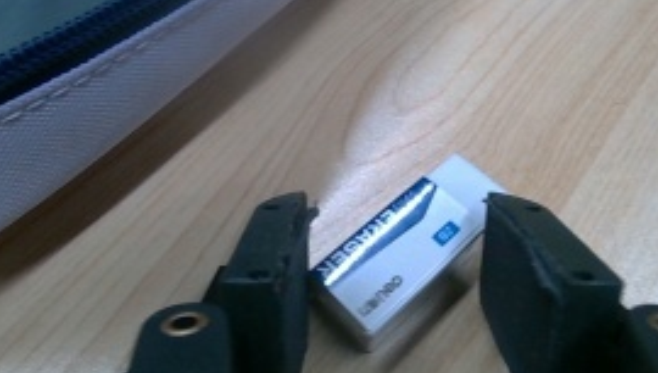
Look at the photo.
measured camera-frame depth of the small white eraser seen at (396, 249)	10.6 cm
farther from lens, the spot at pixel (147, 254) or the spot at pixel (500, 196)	the spot at pixel (147, 254)
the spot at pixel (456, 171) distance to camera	11.6 cm
